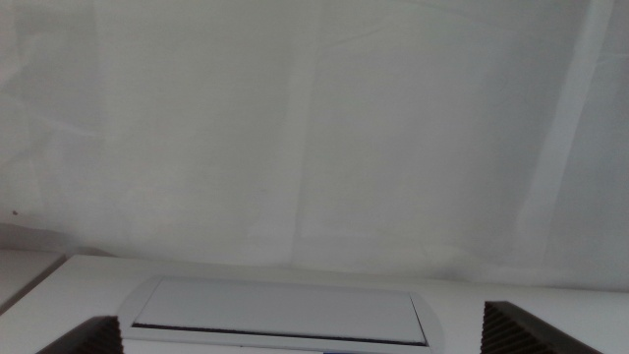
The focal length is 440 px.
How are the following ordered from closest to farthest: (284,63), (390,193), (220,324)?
(220,324), (284,63), (390,193)

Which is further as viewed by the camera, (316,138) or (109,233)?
(109,233)

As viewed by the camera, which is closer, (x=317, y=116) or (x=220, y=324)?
(x=220, y=324)

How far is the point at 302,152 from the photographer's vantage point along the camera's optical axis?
1.740ft

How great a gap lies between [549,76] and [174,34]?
1.365 feet

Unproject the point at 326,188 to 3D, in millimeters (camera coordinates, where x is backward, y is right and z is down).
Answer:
(-548, 16, 14)

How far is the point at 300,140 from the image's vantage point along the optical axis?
524mm

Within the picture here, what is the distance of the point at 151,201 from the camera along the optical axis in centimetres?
56.1

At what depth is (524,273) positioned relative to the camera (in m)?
0.595

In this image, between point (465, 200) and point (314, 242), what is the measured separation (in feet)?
0.649

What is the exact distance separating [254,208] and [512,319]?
476mm

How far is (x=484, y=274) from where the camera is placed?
595 mm

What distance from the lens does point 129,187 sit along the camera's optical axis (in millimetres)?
554

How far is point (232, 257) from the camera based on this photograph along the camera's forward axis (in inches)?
23.09

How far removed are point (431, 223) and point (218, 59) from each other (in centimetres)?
32.7

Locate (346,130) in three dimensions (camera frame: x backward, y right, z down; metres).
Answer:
(-0.519, 0.038, -0.055)

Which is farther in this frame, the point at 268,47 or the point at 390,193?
the point at 390,193

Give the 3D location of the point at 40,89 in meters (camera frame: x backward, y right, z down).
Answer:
(-0.509, -0.311, -0.099)

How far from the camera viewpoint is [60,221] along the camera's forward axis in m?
0.578

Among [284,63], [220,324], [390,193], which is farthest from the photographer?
[390,193]

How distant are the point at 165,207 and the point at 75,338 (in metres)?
0.490

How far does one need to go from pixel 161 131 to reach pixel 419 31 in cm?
31.2

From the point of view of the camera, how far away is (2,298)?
0.476 metres
